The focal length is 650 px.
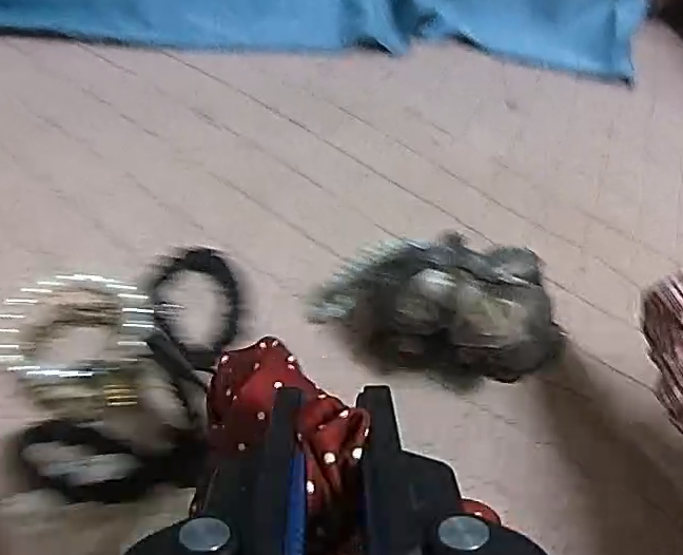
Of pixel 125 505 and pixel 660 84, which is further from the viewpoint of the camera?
pixel 660 84

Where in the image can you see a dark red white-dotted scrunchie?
(249,386)

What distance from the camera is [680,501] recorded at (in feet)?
0.904

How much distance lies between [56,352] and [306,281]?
0.407 ft

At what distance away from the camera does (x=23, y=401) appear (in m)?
0.241

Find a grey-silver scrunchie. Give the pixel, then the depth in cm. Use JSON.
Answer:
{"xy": [446, 312], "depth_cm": 26.0}

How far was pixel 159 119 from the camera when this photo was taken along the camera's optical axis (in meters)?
0.364

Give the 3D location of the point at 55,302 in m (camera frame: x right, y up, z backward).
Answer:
(-0.129, -0.012, -0.274)

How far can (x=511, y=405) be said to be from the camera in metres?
0.297

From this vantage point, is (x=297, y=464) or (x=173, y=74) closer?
(x=297, y=464)

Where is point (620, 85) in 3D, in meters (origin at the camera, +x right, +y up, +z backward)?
(0.247, 0.166, -0.517)

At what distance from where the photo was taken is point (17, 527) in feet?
0.687

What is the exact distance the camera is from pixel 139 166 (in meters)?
0.337

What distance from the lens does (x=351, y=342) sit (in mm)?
300

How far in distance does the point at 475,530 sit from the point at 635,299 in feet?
1.041

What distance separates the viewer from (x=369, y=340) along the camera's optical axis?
0.994 feet

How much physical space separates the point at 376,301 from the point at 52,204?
0.173 m

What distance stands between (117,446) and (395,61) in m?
0.340

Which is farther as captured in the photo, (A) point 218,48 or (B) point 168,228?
(A) point 218,48
